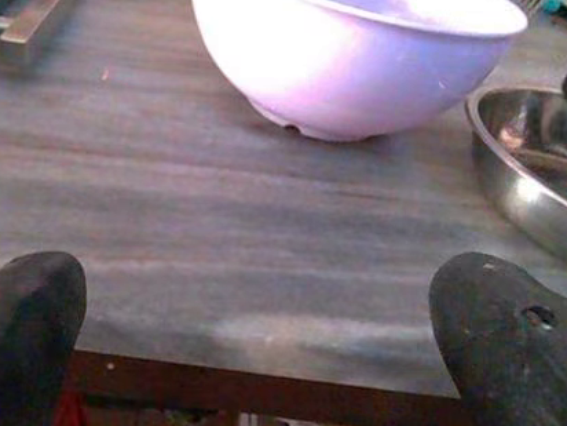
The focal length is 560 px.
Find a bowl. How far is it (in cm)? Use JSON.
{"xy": [357, 33], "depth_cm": 18.1}
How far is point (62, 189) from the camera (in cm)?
17.9
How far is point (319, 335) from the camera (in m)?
0.156
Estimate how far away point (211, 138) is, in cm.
22.1
